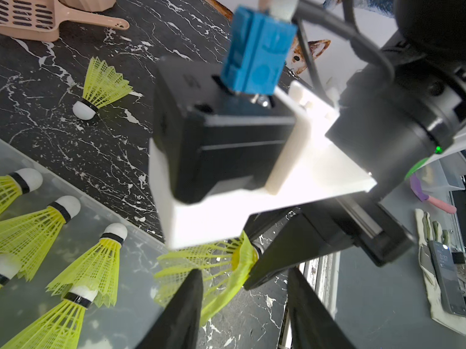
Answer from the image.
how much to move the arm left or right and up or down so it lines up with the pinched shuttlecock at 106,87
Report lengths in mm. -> left by 196 and up by 43
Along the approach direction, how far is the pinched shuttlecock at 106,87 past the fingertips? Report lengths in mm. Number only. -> 244
